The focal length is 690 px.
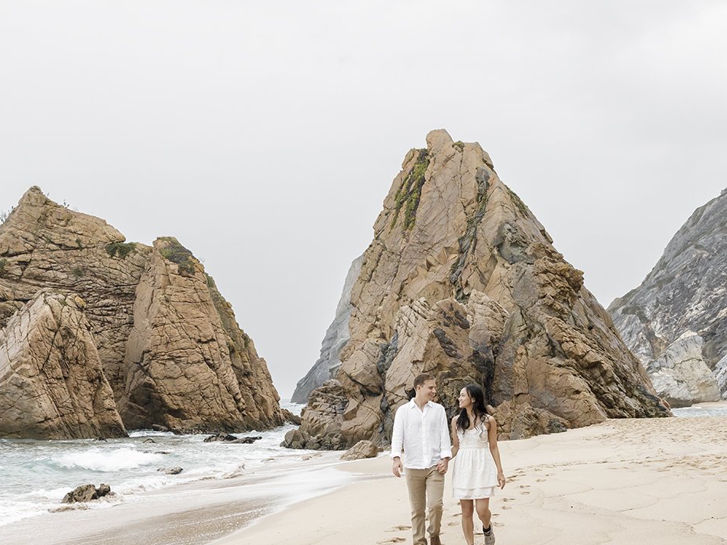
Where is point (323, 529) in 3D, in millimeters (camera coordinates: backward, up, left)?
(-7814, -2891, 429)

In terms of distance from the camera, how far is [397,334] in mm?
27219

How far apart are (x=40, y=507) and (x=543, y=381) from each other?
14.5 meters

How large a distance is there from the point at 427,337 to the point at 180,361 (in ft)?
82.1

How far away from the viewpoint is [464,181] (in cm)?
4375

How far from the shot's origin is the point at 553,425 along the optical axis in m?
20.0

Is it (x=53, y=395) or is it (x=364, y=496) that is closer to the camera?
(x=364, y=496)

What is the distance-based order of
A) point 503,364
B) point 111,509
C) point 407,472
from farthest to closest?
point 503,364, point 111,509, point 407,472

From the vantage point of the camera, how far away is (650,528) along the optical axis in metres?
6.07

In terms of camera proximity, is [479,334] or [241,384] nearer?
[479,334]

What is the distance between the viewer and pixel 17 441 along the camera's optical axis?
31787 mm

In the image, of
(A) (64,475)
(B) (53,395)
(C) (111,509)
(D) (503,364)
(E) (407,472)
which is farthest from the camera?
(B) (53,395)

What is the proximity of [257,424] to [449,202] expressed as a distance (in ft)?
64.5

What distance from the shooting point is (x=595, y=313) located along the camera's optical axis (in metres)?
31.6

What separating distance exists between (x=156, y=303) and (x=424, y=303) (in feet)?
73.4

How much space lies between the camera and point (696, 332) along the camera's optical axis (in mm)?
73163

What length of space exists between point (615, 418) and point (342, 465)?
971 cm

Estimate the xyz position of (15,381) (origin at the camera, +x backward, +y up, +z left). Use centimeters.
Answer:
(-3297, -493, 1548)

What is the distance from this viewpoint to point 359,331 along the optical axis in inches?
1904

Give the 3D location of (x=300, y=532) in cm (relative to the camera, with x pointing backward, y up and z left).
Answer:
(-783, -292, 69)

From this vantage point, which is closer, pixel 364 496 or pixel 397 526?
pixel 397 526

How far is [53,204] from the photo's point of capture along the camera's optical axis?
46.6 m

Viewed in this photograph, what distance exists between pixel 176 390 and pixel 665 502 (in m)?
39.4
